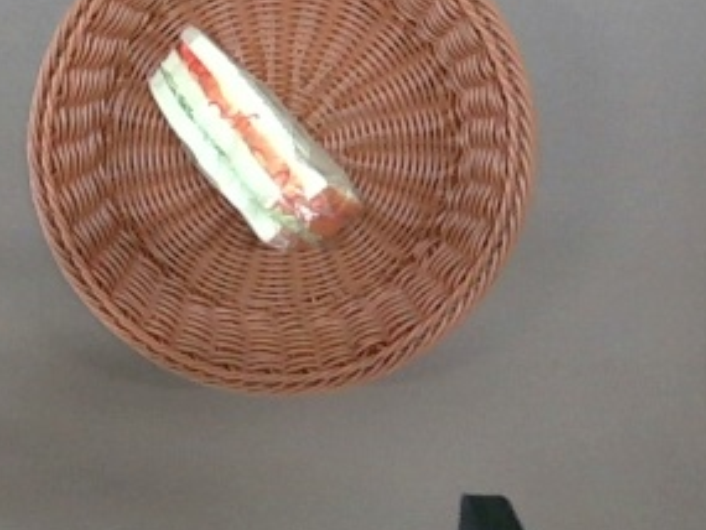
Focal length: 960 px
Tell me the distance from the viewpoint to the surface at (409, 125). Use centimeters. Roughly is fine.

approx. 60 cm

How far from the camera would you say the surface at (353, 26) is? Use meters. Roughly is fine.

approx. 0.58 m

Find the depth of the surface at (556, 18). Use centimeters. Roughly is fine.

approx. 61 cm

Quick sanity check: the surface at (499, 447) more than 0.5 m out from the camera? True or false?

true

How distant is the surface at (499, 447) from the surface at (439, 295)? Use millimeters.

approx. 137 mm

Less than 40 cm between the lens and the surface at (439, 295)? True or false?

false

